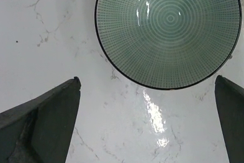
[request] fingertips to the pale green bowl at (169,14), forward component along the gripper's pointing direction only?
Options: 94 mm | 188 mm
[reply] 94 mm
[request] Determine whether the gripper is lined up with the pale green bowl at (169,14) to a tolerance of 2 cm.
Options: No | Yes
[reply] No
